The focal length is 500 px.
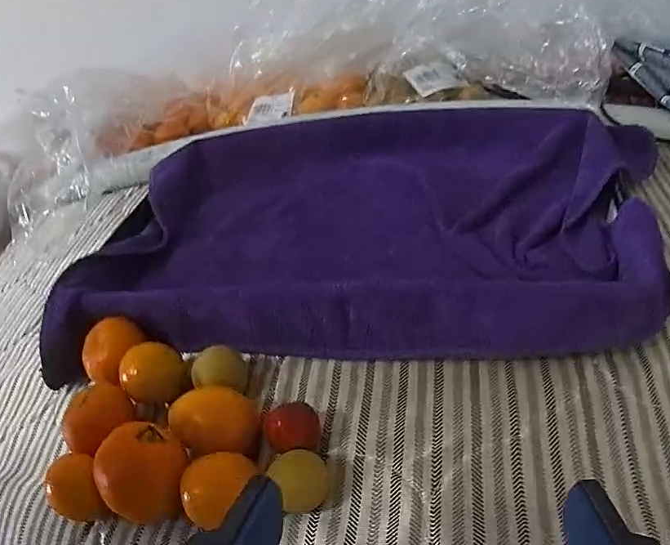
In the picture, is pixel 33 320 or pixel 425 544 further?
pixel 33 320

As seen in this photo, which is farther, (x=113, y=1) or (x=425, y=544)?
(x=113, y=1)

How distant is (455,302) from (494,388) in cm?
4.1

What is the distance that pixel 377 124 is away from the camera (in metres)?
0.379

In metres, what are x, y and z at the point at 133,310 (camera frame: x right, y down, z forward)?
(-0.112, 0.017, 0.261)

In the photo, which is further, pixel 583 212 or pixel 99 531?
pixel 583 212

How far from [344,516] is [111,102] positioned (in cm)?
46.1

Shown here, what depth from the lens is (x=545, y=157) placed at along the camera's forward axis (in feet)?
1.017

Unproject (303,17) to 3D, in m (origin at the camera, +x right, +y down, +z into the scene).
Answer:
(-0.043, -0.270, 0.483)

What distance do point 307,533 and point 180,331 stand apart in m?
0.130

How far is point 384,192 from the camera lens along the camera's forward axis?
13.33 inches

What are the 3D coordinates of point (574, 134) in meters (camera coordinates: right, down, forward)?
(0.161, -0.102, 0.314)

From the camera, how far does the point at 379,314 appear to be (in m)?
0.218

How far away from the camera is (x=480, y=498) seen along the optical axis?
0.543 ft

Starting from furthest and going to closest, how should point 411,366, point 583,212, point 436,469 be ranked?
point 583,212 > point 411,366 > point 436,469

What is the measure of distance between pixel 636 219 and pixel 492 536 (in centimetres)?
17.0

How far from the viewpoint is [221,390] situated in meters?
0.207

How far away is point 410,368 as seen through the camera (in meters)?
0.223

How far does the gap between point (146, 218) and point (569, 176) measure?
29.6 cm

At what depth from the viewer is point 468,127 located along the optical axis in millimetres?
353

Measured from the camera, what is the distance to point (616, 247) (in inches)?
9.07

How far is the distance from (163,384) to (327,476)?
95 mm

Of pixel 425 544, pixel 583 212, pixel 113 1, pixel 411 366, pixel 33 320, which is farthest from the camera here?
pixel 113 1
